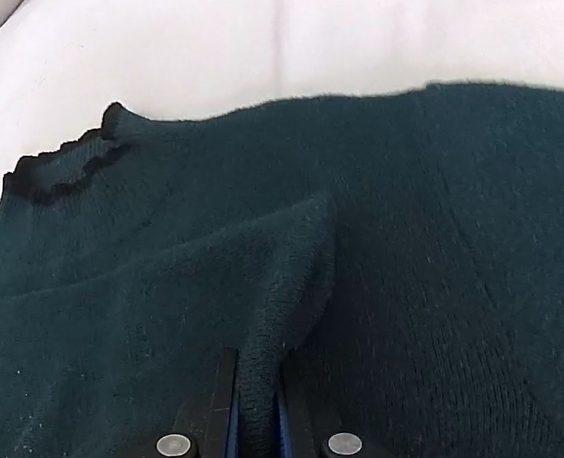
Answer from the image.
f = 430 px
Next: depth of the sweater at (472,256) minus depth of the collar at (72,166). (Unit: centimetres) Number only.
-11.2
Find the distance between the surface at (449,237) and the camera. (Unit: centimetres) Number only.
14.7
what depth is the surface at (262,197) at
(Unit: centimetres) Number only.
18.3
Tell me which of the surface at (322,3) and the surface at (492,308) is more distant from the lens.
surface at (322,3)
